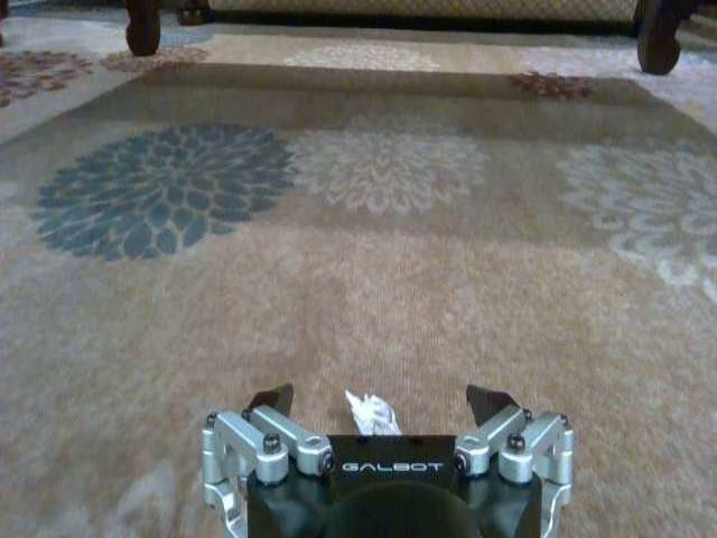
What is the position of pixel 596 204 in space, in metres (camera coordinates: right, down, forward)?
(0.318, -0.074, 0.490)

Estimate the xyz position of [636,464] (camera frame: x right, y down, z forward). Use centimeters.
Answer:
(18.7, 9.6, 24.6)

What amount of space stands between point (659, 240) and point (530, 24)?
117.6 cm

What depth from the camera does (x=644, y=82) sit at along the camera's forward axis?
91.2 centimetres

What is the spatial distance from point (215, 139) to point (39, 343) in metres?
0.399

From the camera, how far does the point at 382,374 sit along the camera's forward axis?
11.74 inches

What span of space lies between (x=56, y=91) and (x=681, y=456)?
1.188m

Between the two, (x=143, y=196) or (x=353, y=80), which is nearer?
(x=143, y=196)

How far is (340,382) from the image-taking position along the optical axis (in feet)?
0.959

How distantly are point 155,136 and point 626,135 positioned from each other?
2.827ft

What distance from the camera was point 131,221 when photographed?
464 millimetres

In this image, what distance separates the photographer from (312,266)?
0.398 m

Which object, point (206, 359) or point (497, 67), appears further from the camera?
point (497, 67)

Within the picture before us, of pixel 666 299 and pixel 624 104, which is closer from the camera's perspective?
pixel 666 299

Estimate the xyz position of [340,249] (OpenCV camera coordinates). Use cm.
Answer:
(-2.5, -2.4, 41.8)

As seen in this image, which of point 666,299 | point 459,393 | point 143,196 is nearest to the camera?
point 459,393

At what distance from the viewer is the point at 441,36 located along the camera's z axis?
1.314 meters

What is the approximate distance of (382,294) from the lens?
0.367m

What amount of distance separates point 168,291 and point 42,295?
129 mm

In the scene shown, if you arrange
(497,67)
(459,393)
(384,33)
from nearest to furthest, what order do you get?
(459,393) → (497,67) → (384,33)

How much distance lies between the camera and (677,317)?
1.123ft

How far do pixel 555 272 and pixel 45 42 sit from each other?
1.614 meters

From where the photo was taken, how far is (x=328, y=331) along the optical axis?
13.03 inches
